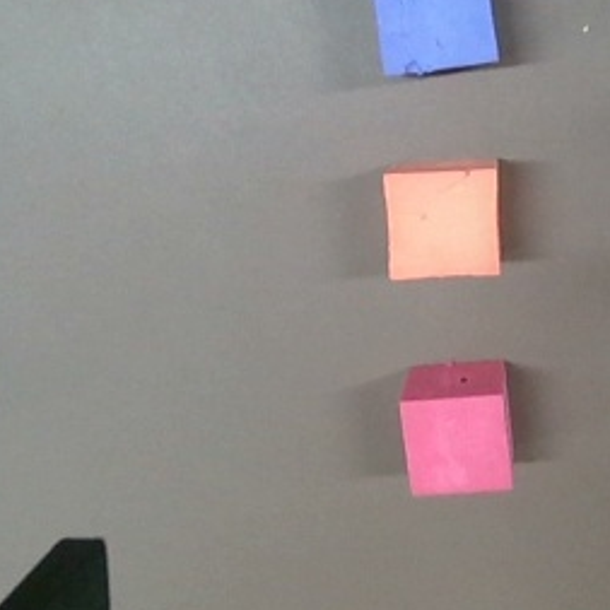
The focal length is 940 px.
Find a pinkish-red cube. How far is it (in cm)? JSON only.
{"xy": [459, 427], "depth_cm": 53.6}
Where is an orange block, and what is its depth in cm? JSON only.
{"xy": [444, 220], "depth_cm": 51.3}
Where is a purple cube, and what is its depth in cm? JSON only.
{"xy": [437, 13], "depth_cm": 48.9}
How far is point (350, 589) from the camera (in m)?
0.623
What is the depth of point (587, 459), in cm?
59.4
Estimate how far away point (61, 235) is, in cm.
58.6
